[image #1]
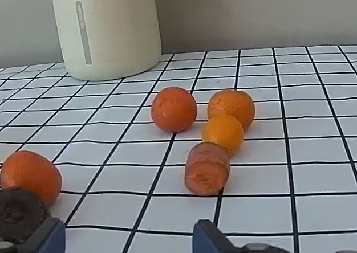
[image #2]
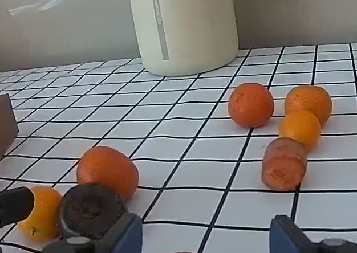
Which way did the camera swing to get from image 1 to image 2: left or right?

Left.

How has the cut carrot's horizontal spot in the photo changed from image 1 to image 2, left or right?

Right.

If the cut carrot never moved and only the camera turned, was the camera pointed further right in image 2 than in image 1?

No.

